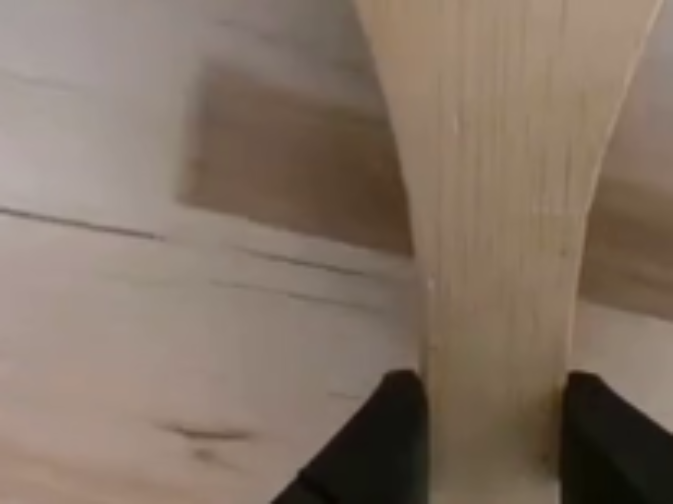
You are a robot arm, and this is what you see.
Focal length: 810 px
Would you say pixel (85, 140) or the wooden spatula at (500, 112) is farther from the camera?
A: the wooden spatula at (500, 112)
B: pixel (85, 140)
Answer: B
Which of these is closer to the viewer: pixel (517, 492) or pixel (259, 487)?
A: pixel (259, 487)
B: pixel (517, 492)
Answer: B
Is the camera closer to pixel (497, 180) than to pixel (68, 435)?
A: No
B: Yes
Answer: B
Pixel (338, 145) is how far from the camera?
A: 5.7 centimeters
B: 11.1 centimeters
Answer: B
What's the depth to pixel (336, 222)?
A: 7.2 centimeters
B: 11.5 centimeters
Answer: B
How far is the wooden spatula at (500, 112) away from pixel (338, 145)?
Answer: 2.6 centimeters
